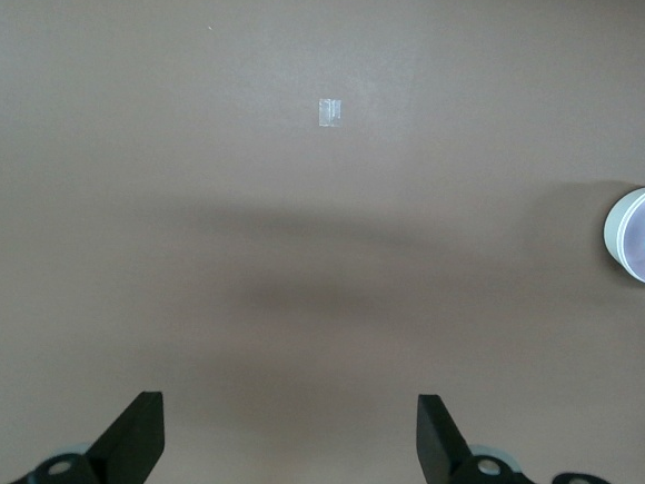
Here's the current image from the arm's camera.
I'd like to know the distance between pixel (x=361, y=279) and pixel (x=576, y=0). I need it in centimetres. ~39.6 centimetres
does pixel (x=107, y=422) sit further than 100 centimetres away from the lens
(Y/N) N
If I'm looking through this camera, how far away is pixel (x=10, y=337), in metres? ~0.577 metres
